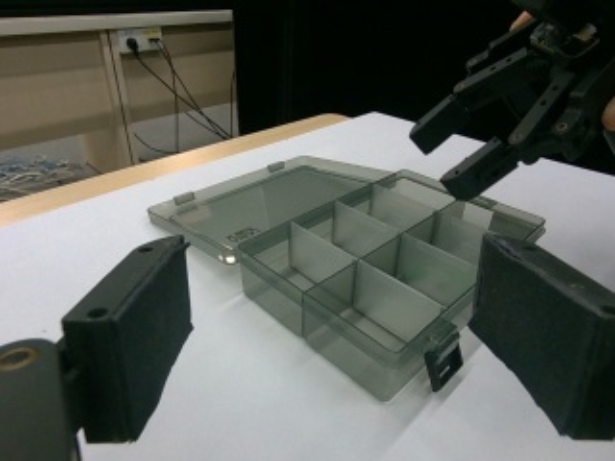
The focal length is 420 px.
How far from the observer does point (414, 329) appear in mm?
250

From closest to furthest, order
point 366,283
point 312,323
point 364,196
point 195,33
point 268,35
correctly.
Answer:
point 312,323, point 366,283, point 364,196, point 268,35, point 195,33

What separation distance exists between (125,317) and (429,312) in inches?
7.81

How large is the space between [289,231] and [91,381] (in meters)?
0.239

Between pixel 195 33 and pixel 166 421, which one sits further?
pixel 195 33

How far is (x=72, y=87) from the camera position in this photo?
137.1 centimetres

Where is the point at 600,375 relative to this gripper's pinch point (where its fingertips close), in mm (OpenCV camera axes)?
(41, 16, -45)

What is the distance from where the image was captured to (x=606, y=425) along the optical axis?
0.236ft

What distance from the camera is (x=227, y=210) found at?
39.2 centimetres

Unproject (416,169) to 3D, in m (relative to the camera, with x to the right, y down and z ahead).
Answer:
(0.129, -0.072, 0.498)

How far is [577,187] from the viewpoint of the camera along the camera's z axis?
1.550 ft

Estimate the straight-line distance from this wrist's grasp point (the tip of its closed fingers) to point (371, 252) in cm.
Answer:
16.4

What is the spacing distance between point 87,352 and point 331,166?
1.452ft

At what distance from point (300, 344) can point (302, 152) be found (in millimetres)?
325

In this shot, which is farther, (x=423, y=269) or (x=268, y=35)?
(x=268, y=35)

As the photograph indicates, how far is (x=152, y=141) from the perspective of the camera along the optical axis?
209.2cm

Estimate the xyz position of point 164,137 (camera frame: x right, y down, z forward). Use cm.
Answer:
(-73.7, -48.0, 212.7)

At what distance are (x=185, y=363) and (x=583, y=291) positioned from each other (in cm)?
21.6

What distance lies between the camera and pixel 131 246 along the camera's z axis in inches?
13.33

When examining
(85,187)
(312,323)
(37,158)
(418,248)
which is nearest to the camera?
(312,323)

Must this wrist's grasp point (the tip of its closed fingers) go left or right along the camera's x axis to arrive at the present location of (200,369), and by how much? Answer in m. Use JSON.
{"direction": "left", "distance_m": 0.069}

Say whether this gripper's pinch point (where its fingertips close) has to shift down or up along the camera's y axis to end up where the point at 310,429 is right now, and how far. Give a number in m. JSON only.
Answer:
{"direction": "down", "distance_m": 0.093}

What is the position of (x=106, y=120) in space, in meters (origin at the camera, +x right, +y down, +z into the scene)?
(-0.733, -0.403, 1.500)

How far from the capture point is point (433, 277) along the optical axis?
28.7 centimetres

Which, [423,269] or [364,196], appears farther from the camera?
[364,196]

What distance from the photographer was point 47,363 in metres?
0.060

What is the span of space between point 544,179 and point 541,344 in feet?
1.572
